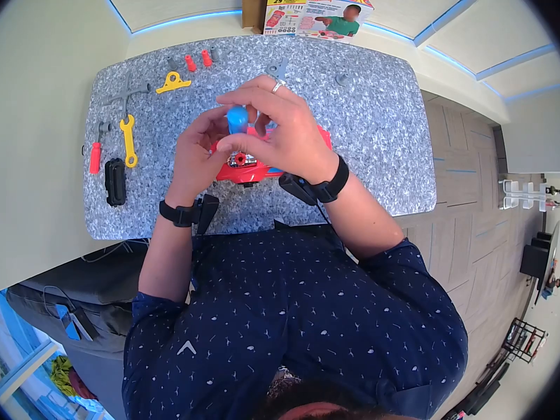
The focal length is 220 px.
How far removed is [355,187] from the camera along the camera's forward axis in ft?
0.953

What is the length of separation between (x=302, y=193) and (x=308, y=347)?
0.213 metres

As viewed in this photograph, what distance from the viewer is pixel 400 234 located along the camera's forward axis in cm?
34.5

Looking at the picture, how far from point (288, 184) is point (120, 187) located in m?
0.388

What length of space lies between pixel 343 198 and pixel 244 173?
192mm

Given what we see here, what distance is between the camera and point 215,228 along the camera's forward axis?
44.3cm

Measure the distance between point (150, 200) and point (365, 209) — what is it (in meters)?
0.432

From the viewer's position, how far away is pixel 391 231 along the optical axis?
0.334 m

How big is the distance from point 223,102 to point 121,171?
0.337 m

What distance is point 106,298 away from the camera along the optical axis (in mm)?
461

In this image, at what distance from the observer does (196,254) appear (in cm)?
51.2

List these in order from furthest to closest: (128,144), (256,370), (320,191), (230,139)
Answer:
(128,144)
(320,191)
(230,139)
(256,370)

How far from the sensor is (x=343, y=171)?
280mm

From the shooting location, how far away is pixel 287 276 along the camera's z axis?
0.285m

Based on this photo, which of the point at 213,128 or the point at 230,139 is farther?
the point at 213,128

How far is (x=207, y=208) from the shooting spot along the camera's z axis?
352 mm

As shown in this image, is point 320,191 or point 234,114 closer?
point 234,114

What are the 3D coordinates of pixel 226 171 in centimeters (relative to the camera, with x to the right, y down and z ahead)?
(-9.9, -7.2, 38.5)

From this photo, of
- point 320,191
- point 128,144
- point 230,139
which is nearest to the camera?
point 230,139

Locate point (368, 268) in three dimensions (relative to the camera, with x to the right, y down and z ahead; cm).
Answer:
(15.8, 10.2, 34.7)

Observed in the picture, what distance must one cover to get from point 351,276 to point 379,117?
16.70 inches

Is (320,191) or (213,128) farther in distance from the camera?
(213,128)

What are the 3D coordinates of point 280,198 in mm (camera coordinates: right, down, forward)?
(1, -25, 460)
